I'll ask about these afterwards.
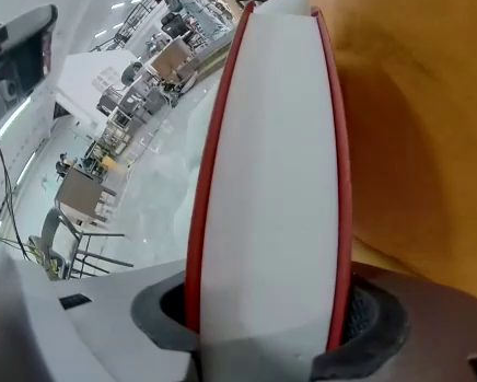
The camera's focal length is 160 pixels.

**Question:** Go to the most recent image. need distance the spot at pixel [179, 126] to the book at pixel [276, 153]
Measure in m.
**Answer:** The distance is about 2.17m.

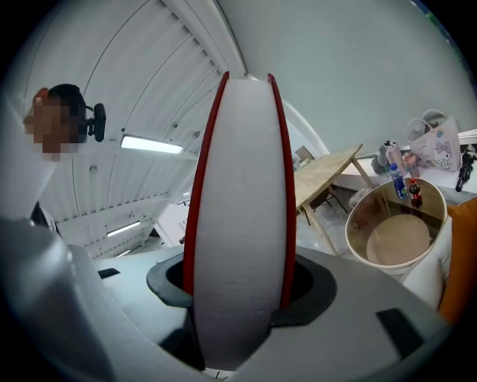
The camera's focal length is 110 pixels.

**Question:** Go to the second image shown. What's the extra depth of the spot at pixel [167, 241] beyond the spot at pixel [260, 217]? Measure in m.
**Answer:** Roughly 4.31m.

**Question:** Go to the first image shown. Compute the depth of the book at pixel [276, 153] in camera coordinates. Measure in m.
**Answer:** Somewhere near 0.07m.

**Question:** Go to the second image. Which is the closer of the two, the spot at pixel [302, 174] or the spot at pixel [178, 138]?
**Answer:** The spot at pixel [302, 174] is the nearer one.

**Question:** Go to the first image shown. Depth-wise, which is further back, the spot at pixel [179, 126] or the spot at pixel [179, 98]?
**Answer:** That would be the spot at pixel [179, 98].

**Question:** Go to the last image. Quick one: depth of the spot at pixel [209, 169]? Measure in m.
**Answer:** 0.06m from the camera.

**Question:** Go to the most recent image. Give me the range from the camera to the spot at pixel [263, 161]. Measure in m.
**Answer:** It's roughly 0.07m from the lens.

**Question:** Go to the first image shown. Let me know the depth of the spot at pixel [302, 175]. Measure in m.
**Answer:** It's about 0.06m away.

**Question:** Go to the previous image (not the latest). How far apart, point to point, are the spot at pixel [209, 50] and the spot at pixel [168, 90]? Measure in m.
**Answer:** roughly 1.01m

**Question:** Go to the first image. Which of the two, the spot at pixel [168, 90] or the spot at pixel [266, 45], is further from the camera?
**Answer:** Looks like the spot at pixel [168, 90].

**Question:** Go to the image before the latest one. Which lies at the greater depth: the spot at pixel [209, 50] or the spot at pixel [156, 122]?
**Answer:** That's the spot at pixel [156, 122].

